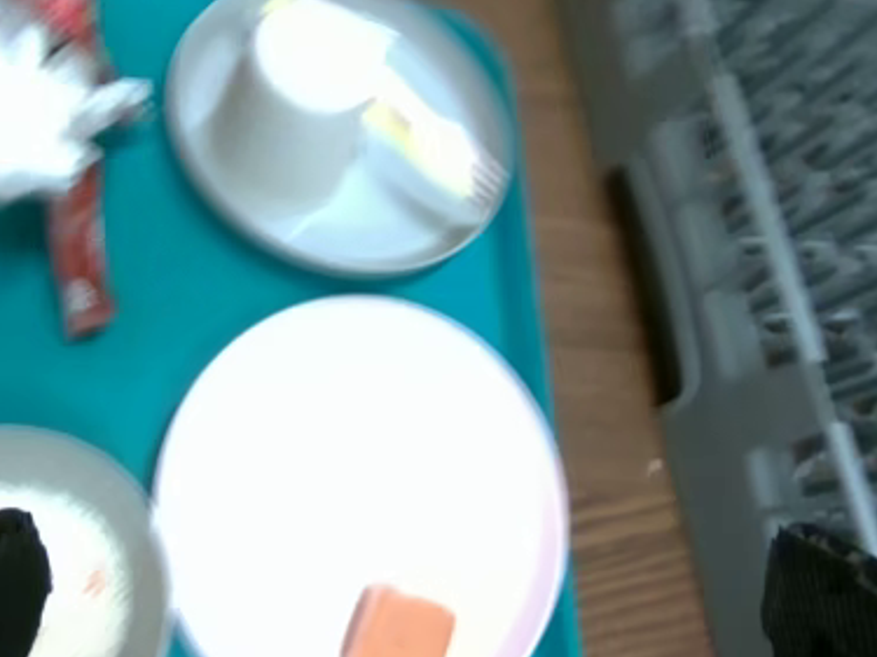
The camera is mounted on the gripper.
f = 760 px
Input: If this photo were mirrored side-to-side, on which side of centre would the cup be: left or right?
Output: right
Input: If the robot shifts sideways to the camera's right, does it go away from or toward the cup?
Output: away from
